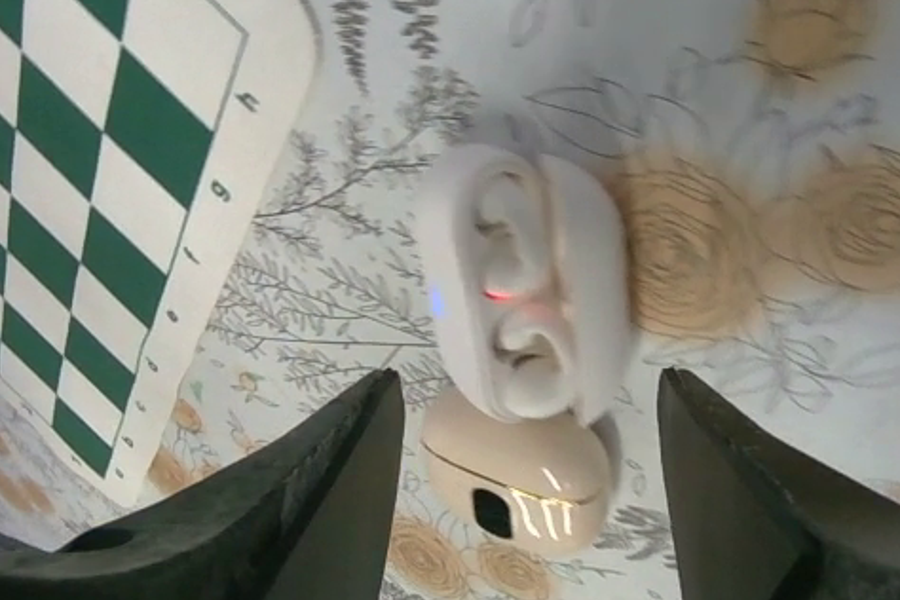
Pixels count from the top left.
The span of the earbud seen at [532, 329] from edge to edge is 1.6 centimeters.
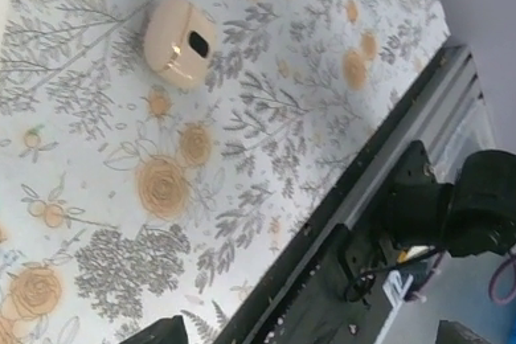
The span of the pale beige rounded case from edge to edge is 4.3 centimeters.
